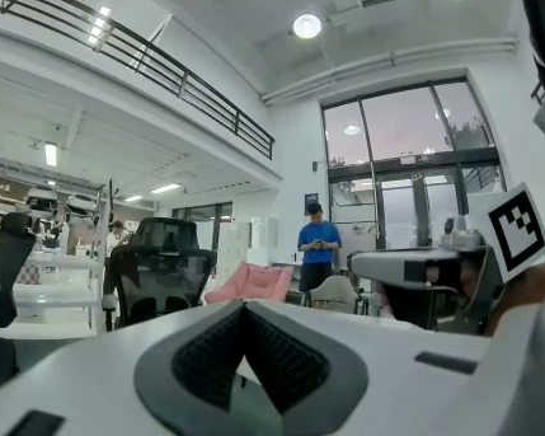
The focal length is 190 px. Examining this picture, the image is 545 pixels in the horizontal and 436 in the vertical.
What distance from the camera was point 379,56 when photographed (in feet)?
10.024

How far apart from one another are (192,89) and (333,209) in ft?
11.153

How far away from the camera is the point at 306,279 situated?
2.380 meters

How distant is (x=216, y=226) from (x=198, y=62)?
3.916m

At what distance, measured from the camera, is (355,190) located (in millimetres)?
3799

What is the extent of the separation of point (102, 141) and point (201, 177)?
2.202 metres

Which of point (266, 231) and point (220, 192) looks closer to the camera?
point (266, 231)

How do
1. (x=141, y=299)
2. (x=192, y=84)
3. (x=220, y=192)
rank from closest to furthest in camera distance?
1. (x=141, y=299)
2. (x=192, y=84)
3. (x=220, y=192)

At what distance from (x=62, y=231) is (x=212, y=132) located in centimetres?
513.0

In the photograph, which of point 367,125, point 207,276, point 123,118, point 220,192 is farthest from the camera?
point 220,192

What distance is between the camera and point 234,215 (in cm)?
478.6

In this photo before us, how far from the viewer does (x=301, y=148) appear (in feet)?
13.653

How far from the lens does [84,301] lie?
120.0 cm

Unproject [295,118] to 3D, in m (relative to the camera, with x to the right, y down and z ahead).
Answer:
(0.591, -2.350, 4.316)

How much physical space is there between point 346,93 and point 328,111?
59.0 centimetres

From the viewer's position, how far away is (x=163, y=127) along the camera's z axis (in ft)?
6.238

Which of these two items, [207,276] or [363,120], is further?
[363,120]

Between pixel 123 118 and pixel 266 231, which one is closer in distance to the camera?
pixel 123 118

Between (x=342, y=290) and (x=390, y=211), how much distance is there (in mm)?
2298

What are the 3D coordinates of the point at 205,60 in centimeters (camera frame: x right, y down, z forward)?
(-114.7, -292.2, 279.4)

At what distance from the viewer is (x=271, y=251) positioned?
12.926 ft

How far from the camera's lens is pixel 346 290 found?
191.9 cm

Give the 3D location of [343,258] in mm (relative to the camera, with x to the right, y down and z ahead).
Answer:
(1405, 797, 3737)
